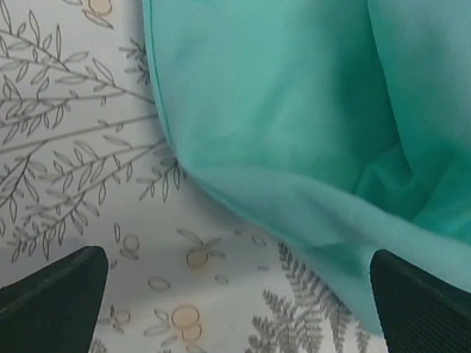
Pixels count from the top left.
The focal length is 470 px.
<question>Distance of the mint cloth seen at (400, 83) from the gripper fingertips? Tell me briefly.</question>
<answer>9.1 centimeters away.</answer>
